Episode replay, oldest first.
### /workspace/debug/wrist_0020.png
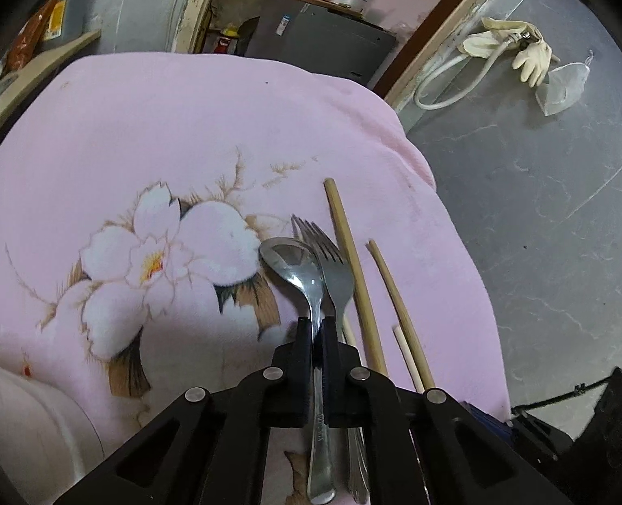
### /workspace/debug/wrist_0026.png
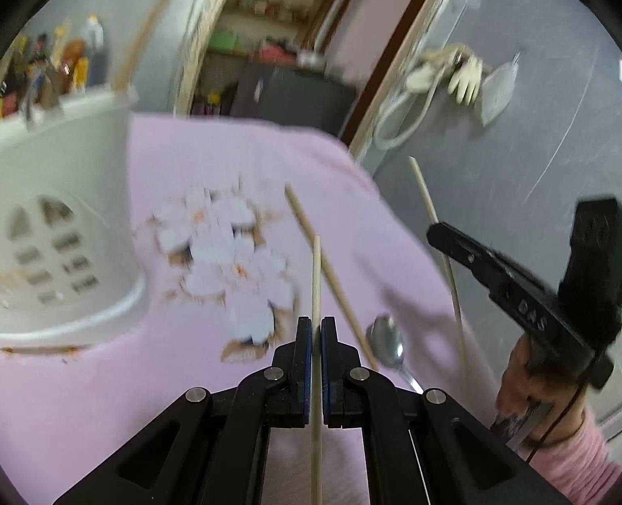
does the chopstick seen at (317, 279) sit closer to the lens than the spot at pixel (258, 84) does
yes
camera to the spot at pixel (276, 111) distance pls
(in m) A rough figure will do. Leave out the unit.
1.07
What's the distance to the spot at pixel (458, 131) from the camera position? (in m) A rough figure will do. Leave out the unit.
0.70
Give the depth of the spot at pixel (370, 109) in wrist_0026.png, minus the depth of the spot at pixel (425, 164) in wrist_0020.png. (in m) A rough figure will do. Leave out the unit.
0.62
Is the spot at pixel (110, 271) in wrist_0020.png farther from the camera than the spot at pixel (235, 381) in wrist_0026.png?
no
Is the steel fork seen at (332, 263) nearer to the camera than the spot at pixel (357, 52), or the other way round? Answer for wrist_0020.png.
steel fork seen at (332, 263)
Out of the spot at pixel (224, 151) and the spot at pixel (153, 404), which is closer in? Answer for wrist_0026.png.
spot at pixel (153, 404)
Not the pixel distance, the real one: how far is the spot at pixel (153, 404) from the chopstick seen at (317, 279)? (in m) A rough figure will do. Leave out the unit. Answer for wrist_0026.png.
0.13
